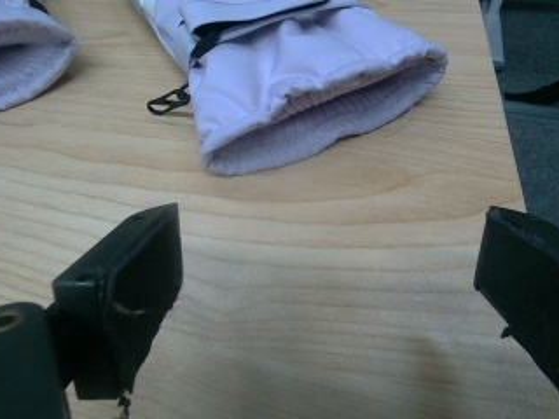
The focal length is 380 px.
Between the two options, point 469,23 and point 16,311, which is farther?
point 469,23

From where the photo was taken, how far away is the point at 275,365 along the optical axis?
4.39 inches

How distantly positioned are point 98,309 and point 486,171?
15.2cm

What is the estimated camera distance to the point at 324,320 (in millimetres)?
120

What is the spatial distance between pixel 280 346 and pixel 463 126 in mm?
131

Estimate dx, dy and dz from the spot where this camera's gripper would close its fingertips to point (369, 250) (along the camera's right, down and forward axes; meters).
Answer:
(0.020, 0.008, 0.022)

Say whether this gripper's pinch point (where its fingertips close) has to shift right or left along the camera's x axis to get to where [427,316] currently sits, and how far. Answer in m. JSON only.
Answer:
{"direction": "right", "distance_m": 0.034}

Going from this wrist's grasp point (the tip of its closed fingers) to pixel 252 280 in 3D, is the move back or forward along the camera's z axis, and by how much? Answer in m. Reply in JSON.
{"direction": "forward", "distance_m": 0.019}

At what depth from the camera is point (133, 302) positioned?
7.2 centimetres

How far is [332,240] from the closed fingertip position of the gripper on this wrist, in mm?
28

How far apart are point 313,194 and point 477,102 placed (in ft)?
0.336

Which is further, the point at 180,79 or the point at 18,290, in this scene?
the point at 180,79

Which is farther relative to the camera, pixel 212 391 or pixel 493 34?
pixel 493 34

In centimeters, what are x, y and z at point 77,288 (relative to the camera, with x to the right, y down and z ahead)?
(-3.2, 1.3, 6.2)

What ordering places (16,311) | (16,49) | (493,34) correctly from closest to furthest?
(16,311) < (16,49) < (493,34)

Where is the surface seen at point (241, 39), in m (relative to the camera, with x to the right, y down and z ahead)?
(-0.016, -0.075, 0.167)

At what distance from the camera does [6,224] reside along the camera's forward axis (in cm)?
15.4

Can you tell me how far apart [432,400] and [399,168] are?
9.0 centimetres

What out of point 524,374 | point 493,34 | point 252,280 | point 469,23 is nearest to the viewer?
point 524,374

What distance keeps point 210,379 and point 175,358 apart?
0.013m

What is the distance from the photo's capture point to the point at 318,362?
111 millimetres

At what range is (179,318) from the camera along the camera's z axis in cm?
12.3

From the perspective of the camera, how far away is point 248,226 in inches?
5.72

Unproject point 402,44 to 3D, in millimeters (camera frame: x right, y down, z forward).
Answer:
(53, -71, 161)

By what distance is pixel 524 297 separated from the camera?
75 millimetres

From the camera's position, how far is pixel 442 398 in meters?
0.101

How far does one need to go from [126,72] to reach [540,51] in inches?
60.30
